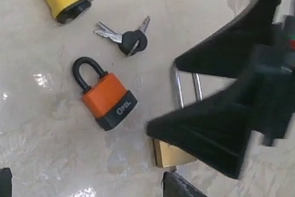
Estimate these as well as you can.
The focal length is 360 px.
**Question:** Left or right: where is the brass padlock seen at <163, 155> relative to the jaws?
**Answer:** right

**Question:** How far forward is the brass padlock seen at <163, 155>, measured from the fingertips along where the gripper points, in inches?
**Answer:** 5.8 in

